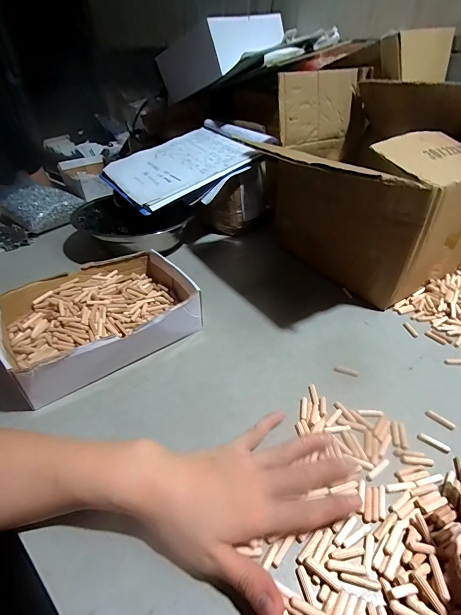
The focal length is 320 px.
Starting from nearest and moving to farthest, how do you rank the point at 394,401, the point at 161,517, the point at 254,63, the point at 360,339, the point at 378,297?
the point at 161,517 < the point at 394,401 < the point at 360,339 < the point at 378,297 < the point at 254,63

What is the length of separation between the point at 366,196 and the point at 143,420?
428 mm

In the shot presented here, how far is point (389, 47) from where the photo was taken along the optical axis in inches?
22.57

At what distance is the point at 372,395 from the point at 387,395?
0.061 ft

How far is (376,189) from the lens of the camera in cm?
44.6

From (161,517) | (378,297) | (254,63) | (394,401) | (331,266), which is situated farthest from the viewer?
(254,63)

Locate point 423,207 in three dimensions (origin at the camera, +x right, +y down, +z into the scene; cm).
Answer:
(25.4, -13.1, 41.6)

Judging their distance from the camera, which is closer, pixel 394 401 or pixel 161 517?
pixel 161 517

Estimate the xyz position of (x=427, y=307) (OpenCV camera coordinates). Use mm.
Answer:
(320, 0, 513)

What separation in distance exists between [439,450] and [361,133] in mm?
627

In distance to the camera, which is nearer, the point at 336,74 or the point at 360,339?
the point at 360,339

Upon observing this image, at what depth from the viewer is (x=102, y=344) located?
364mm

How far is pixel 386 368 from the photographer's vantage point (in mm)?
417

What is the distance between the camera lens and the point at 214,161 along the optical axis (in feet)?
2.16

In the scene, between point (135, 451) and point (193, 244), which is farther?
point (193, 244)

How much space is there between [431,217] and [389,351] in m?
0.19

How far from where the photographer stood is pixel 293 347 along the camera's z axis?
45.0 centimetres

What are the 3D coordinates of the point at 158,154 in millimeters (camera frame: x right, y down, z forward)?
(-160, -337, 698)

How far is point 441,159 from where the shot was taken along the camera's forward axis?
0.45m

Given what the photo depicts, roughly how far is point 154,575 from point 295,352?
0.29 metres

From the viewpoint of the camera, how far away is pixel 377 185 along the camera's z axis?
0.44 m

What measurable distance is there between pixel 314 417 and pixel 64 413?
282 millimetres

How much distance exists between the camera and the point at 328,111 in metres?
0.61
